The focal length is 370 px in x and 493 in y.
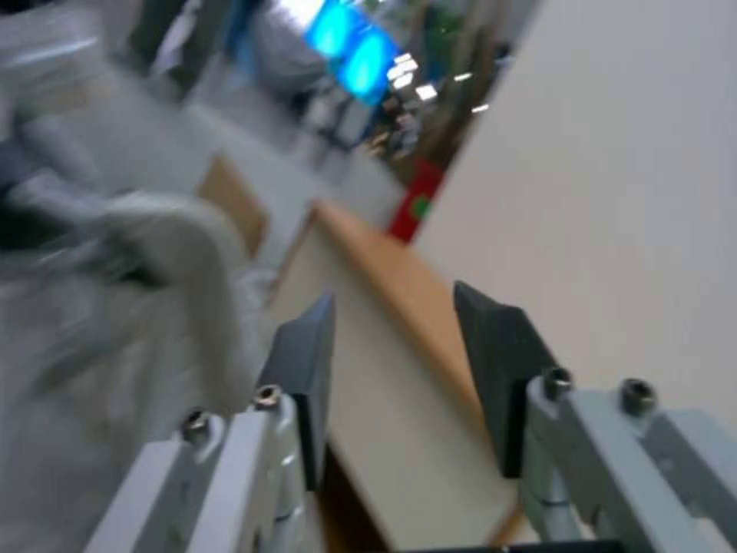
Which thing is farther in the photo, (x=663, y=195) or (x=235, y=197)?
(x=235, y=197)

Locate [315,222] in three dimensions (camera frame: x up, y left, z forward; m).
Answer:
(0.059, 0.076, 0.533)

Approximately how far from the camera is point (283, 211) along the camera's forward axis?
198.7cm

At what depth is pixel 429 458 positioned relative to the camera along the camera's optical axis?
1.376ft

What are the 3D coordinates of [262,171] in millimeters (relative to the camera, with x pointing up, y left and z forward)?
(475, 639, 2243)

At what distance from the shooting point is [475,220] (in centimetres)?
77.6

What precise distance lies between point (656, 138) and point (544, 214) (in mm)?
191

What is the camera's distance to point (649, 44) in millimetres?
635

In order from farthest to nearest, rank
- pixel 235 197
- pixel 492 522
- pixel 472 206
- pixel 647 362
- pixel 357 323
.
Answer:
pixel 235 197 → pixel 472 206 → pixel 647 362 → pixel 357 323 → pixel 492 522

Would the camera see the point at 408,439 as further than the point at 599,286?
No

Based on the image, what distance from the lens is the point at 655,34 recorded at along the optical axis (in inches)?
24.87

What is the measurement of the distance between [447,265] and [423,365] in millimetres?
403

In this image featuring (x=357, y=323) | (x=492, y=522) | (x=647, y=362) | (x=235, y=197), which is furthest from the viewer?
(x=235, y=197)

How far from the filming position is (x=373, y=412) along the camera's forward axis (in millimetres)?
465

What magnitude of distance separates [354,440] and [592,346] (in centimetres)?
44.1

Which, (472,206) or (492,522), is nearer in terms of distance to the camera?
(492,522)

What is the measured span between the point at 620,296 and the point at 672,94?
0.262 meters

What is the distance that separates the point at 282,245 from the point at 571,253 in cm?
124.9

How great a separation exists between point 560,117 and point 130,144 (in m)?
1.496

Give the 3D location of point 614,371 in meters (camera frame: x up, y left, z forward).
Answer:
(-0.118, -0.410, 0.620)

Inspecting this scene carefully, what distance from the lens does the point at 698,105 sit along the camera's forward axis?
23.32 inches

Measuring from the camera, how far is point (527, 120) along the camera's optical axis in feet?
2.415

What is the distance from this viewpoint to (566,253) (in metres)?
0.677
